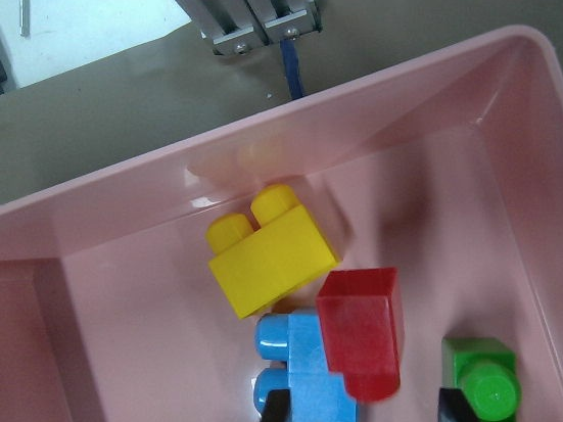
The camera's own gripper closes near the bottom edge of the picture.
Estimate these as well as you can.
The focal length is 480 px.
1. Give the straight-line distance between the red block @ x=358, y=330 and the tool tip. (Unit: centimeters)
around 3.4 cm
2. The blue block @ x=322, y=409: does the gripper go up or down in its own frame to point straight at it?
down
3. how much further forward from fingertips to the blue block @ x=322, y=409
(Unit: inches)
around 3.7 in
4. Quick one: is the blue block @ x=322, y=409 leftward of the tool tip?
yes
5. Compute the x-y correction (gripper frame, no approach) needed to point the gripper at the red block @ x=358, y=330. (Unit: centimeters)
left by 0.1 cm, up by 2.1 cm
